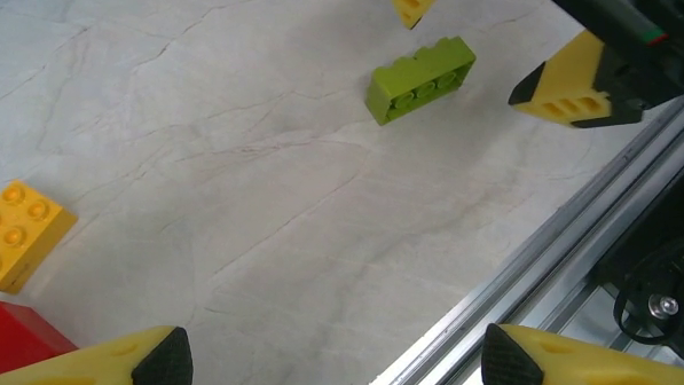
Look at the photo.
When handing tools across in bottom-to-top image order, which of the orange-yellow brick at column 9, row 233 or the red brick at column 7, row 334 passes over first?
the red brick
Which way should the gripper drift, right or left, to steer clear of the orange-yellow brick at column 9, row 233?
right
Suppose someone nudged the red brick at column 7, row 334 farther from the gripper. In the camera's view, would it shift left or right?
left
